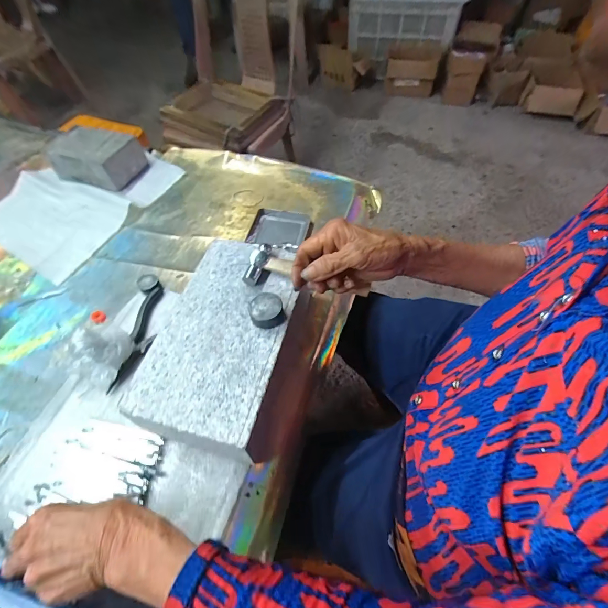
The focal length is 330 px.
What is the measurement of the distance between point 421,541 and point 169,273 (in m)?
0.489

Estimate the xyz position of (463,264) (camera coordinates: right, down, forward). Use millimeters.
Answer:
(172, -43, 354)

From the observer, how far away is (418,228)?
1.320 m

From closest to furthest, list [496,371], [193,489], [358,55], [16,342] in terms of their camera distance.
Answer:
[496,371], [193,489], [16,342], [358,55]

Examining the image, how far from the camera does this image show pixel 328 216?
0.597 m

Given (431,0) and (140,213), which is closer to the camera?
(140,213)

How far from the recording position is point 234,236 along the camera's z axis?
0.585 metres

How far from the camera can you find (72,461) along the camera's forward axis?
36.0 cm

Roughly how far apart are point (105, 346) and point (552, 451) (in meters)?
0.447

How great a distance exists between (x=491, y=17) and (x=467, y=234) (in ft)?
4.889

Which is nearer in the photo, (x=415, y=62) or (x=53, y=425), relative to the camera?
(x=53, y=425)

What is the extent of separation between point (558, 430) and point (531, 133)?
6.468 ft

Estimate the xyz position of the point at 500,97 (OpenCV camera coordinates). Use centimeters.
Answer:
(105.5, -110.8, 176.8)

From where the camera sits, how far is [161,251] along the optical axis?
0.567 m

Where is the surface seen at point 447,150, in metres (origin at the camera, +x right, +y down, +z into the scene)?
(0.712, -0.758, 1.628)

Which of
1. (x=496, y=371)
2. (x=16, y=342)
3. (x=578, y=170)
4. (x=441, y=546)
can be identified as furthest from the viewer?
(x=578, y=170)

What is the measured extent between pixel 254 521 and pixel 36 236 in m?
0.622

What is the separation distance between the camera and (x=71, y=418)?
40.3 centimetres

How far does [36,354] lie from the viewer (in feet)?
1.520

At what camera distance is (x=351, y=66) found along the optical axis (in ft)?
6.451

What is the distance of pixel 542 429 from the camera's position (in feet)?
0.634

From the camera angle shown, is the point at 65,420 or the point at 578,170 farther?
the point at 578,170

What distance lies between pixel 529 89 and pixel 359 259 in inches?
83.95
